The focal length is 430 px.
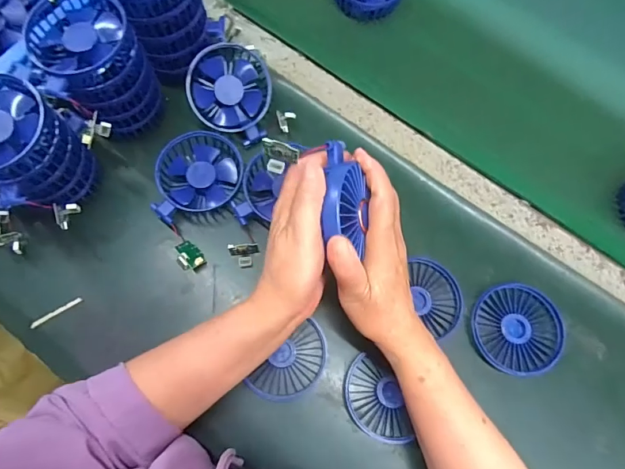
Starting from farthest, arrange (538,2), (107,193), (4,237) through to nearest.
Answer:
(538,2), (107,193), (4,237)

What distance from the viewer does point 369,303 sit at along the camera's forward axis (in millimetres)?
331

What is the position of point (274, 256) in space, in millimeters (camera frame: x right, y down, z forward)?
(-29, 16, 313)

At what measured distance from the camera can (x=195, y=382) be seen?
12.51 inches

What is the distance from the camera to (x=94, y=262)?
0.447 meters

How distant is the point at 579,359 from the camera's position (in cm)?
43.8

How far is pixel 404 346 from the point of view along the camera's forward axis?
339mm

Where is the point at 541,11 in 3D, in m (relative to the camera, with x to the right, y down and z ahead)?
(0.280, -0.275, 0.560)

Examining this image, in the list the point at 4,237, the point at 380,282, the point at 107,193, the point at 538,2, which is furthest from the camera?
the point at 538,2

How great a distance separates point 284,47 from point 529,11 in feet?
1.017

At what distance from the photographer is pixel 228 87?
46.6 centimetres

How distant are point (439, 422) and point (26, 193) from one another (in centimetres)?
39.7

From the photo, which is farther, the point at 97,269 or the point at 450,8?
the point at 450,8

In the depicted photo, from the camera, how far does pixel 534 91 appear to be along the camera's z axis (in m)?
0.545

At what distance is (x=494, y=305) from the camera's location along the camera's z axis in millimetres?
439

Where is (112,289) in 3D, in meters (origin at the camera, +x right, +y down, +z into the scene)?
(-0.219, 0.060, 0.448)

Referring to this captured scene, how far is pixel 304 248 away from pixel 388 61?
0.372 meters

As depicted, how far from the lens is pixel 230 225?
0.460 meters

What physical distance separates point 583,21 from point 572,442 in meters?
0.486

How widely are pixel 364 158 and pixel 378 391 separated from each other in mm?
223

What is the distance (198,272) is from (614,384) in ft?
1.393

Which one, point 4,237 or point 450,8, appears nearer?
point 4,237

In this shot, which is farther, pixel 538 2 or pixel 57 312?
pixel 538 2
